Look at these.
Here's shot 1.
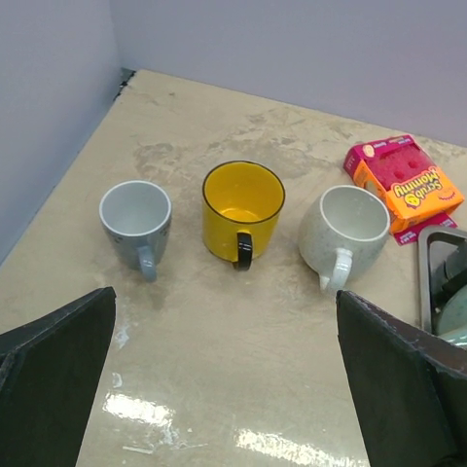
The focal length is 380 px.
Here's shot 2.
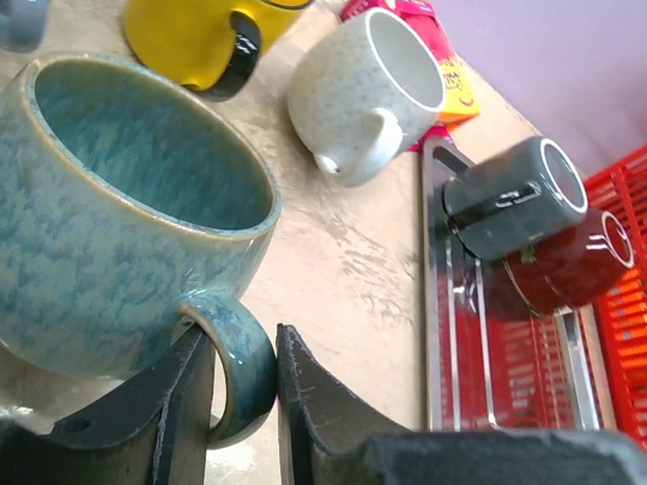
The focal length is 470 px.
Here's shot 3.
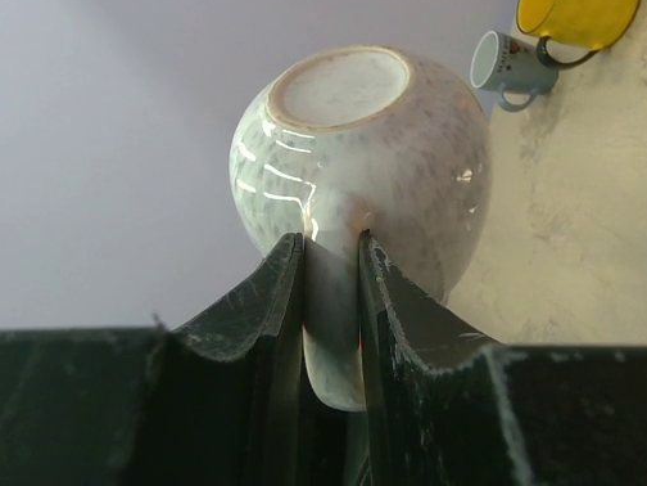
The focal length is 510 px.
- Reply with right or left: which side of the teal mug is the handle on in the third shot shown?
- Left.
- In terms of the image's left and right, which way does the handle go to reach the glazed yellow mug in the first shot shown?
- Left.
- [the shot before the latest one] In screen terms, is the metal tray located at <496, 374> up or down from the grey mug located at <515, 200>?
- Down.
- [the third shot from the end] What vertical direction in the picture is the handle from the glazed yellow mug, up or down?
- Down.
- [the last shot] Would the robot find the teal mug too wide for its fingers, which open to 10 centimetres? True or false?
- False.
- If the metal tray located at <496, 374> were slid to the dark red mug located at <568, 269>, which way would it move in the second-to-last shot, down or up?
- Up.
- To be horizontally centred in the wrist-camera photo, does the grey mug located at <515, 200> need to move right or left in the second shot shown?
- Left.
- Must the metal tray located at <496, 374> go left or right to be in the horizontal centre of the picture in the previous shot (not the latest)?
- Left.
